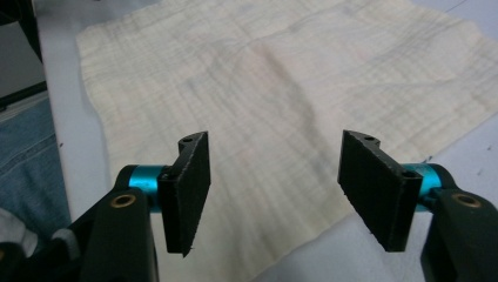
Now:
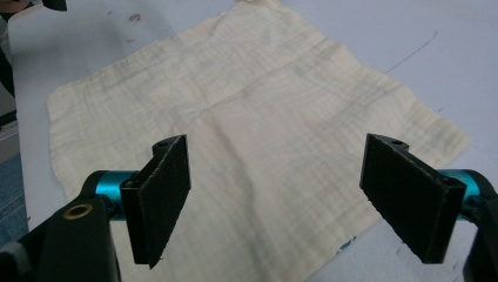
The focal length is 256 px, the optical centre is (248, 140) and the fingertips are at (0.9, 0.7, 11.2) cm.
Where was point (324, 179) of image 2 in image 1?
[390, 103]
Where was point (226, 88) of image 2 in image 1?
[270, 26]
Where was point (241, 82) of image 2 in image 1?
[286, 22]
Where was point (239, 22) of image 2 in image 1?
out of view
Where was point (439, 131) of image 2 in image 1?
out of view
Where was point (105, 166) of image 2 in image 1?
[143, 95]
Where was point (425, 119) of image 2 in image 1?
[494, 52]
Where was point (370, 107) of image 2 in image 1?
[433, 39]
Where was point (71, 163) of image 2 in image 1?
[106, 91]
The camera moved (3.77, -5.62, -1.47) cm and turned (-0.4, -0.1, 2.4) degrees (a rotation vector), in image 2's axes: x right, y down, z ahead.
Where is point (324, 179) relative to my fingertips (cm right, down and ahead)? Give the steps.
Same point in image 1: (390, 103)
Lens distortion: small
With the camera's turn undone = (390, 103) rotated by (0.4, 0.1, -2.4) degrees = (389, 95)
Parallax in y = 95 − 179 = -84 px
Pixels from centre = 95 − 140 = -45 px
Depth = (focal length × move down − pixels from centre × move ahead) / parallax = (256 × (-5.62) − (-45) × (-1.47)) / (-84) = (-1438.72 − 66.15) / (-84) = -1504.87 / (-84) = 17.9 cm
Right of the camera = (x − centre x) × depth / focal length = (324 − 248) × 17.9 / 256 = 5.3 cm
Down from the camera = (y − centre y) × depth / focal length = (179 − 140) × 17.9 / 256 = 2.7 cm
Offset = (right, down, depth) − fingertips = (5.3, 2.7, 17.9) − (0.9, 0.7, 11.2) = (4.4, 2.0, 6.7) cm
If I closed now, would that point be between the fingertips? no
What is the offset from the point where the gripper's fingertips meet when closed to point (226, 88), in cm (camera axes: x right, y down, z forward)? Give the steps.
Same point in image 1: (270, 26)
Lens distortion: small
With the camera's turn undone = (270, 26) rotated by (0.4, 0.1, -2.4) degrees = (266, 23)
Parallax in y = 23 − 88 = -65 px
Pixels from centre = 23 − 140 = -117 px
Depth = (focal length × move down − pixels from centre × move ahead) / parallax = (256 × (-5.62) − (-117) × (-1.47)) / (-65) = (-1438.72 − 171.99) / (-65) = -1610.71 / (-65) = 24.8 cm
Right of the camera = (x − centre x) × depth / focal length = (226 − 248) × 24.8 / 256 = -2.1 cm
Down from the camera = (y − centre y) × depth / focal length = (88 − 140) × 24.8 / 256 = -5.0 cm
Offset = (right, down, depth) − fingertips = (-2.1, -5.0, 24.8) − (0.9, 0.7, 11.2) = (-3.0, -5.7, 13.6) cm
If I closed now, would that point be between the fingertips? no
